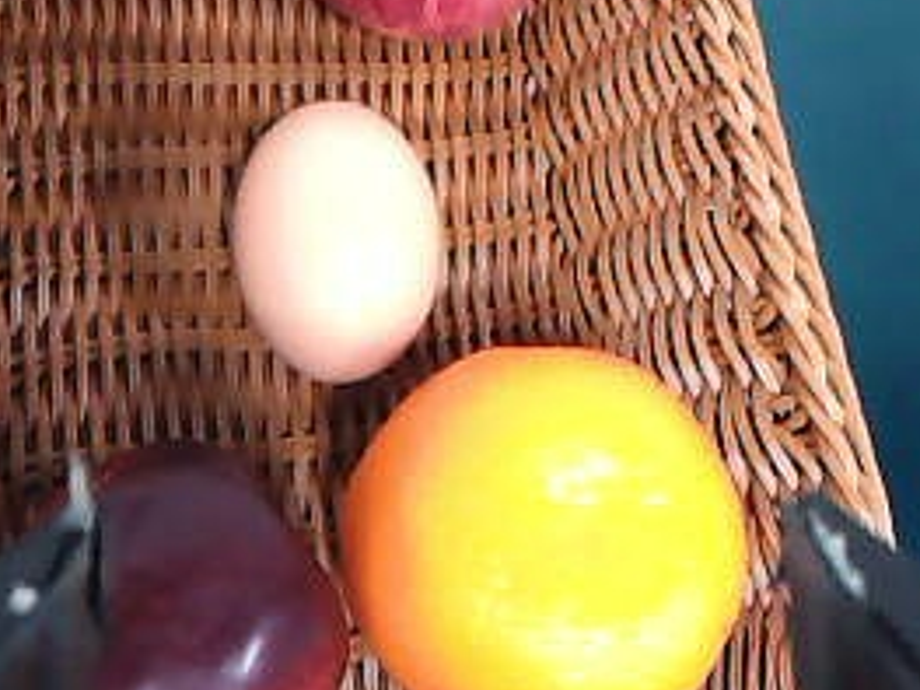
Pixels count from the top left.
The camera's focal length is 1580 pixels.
the spot where the basket at <22, 131> is: what camera-relative move (left/right, up/down, forward/back) gets the egg at <334, 218> there? Answer in m.
Answer:
Left by 0.071 metres / up by 0.018 metres / forward by 0.030 metres.
If the gripper fingers can only open to 0.1 metres, is the egg at <334, 218> narrow enough to fit between them? Answer yes or no.
Answer:
Yes.
Answer up or down. In the frame, which way is the orange fruit at <543, 555> from the basket at <22, 131>?
Answer:
Down.
Which side of the image would the egg at <334, 218> move toward on its way to the orange fruit at <543, 555>, the left or the right?
Answer:
Right.
